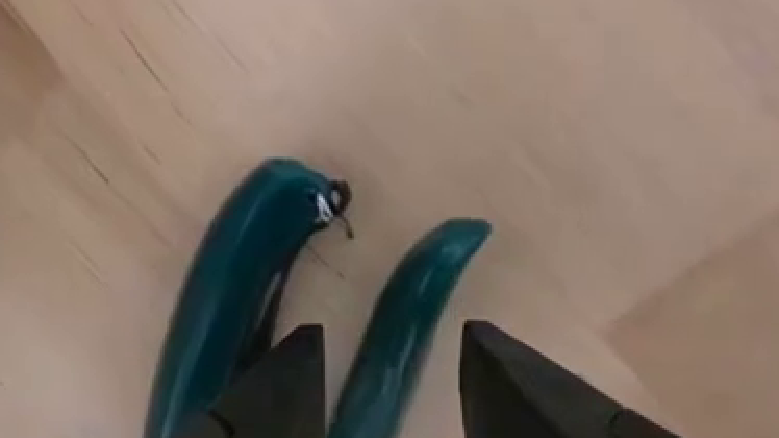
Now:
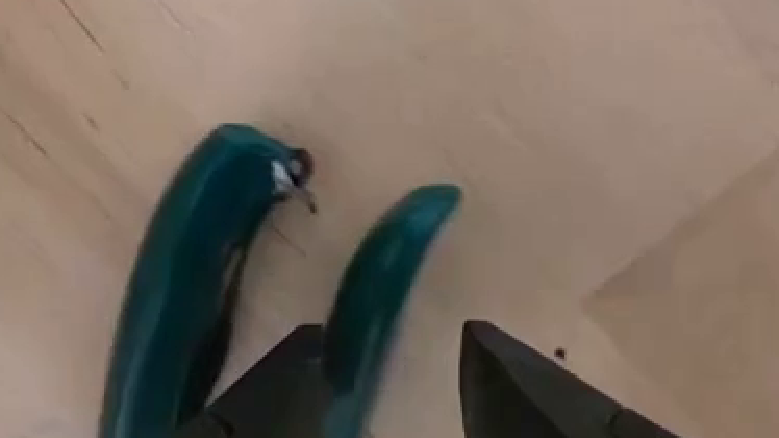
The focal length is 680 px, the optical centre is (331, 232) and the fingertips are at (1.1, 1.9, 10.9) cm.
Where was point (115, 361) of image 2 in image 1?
[162, 372]
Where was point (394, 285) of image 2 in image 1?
[426, 310]
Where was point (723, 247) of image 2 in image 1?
[739, 286]
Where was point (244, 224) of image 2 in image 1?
[286, 250]
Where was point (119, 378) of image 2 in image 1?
[166, 388]
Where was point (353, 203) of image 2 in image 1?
[389, 232]
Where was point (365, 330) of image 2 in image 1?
[397, 350]
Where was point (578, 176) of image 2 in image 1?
[602, 215]
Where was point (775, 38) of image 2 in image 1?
out of view
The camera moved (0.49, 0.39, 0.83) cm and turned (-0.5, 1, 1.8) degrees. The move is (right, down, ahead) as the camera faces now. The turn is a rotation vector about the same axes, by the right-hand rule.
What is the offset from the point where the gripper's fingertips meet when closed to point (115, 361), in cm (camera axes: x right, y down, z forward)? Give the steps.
Same point in image 1: (162, 372)
Lens distortion: small
Without the rotation = (162, 372) rotated by (0.5, -1, -1.8) degrees = (154, 372)
Shift in x = 154 − 115 = 39 px
Pixels from centre = 154 − 331 = -177 px
Depth = (focal length × move right − pixels from centre × move ahead) / shift = (680 × 0.49 − (-177) × 0.83) / 39 = (333.2 − (-146.91)) / 39 = 480.11 / 39 = 12.3 cm
Right of the camera = (x − centre x) × depth / focal length = (115 − 331) × 12.3 / 680 = -3.9 cm
Down from the camera = (y − centre y) × depth / focal length = (361 − 232) × 12.3 / 680 = 2.3 cm
Offset = (right, down, depth) − fingertips = (-3.9, 2.3, 12.3) − (1.1, 1.9, 10.9) = (-5.0, 0.4, 1.4) cm
Between the fingers? maybe
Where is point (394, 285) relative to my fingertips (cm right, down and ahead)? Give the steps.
Same point in image 1: (426, 310)
Lens distortion: small
Without the rotation = (426, 310) rotated by (0.5, -1, -1.8) degrees = (416, 301)
Shift in x = 416 − 394 = 22 px
Pixels from centre = 416 − 331 = 85 px
Depth = (focal length × move right − pixels from centre × move ahead) / shift = (680 × 0.49 − 85 × 0.83) / 22 = (333.2 − 70.55) / 22 = 262.65 / 22 = 11.9 cm
Right of the camera = (x − centre x) × depth / focal length = (394 − 331) × 11.9 / 680 = 1.1 cm
Down from the camera = (y − centre y) × depth / focal length = (285 − 232) × 11.9 / 680 = 0.9 cm
Offset = (right, down, depth) − fingertips = (1.1, 0.9, 11.9) − (1.1, 1.9, 10.9) = (0.0, -1.0, 1.0) cm
Between the fingers? maybe
